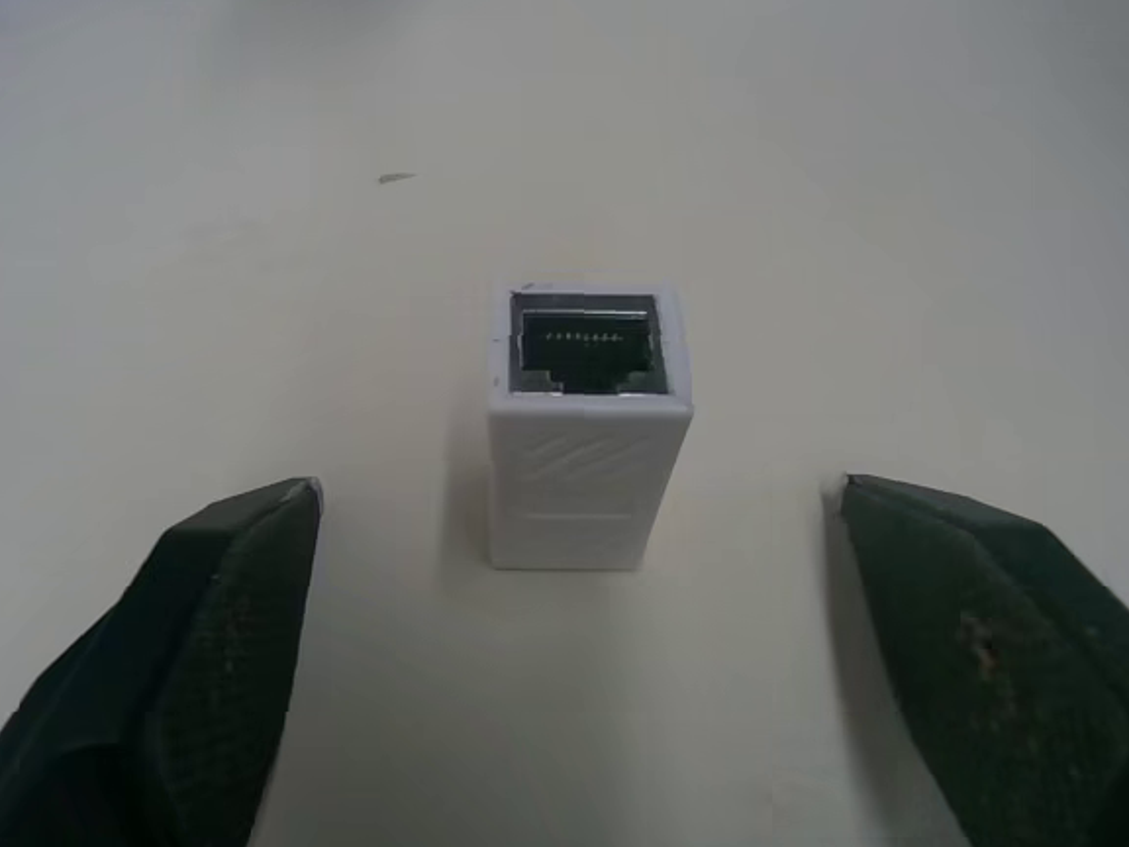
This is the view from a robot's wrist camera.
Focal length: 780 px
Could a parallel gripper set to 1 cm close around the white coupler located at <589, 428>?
no
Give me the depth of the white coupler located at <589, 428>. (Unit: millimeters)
79 mm
